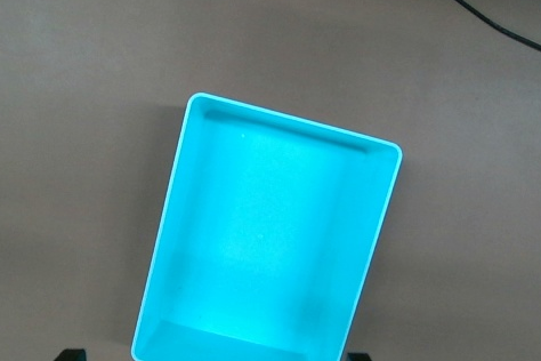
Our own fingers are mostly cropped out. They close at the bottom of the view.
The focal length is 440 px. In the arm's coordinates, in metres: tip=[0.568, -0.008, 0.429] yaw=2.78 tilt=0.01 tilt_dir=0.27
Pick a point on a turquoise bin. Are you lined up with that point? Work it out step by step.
Turquoise bin: pixel (277, 197)
Where the gripper would land: (241, 204)
Error right in the image ≈ 0.049 m
Error up in the image ≈ 0.009 m
Image right, in the arm's axes = (cos(yaw), sin(yaw)) = (cos(2.78), sin(2.78)) = (-0.935, 0.354)
Image up, in the arm's axes = (-sin(yaw), cos(yaw)) = (-0.354, -0.935)
Move = error right × image right + error up × image up = 0.049 × (-0.935, 0.354) + 0.009 × (-0.354, -0.935) = (-0.049, 0.009) m
Target = tip + move = (0.568, -0.008) + (-0.049, 0.009) = (0.519, 0.001) m
Distance to move = √((-0.049)² + 0.009²) = 0.050 m
Lined up (within 0.02 m)? 0.050 ≥ 0.02, so no
